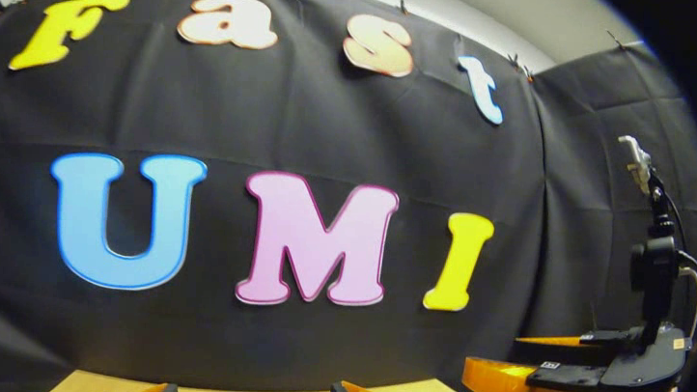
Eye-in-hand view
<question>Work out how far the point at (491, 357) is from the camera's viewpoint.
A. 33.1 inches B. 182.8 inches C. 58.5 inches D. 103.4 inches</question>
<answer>A</answer>
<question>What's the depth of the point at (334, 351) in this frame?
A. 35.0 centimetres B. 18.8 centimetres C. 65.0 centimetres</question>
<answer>C</answer>
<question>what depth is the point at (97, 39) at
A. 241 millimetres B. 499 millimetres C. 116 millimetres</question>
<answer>B</answer>
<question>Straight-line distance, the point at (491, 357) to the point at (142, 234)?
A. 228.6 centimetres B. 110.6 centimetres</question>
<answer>B</answer>
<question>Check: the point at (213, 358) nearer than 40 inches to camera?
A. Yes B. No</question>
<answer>A</answer>
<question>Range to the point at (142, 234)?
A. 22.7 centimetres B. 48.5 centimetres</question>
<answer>B</answer>
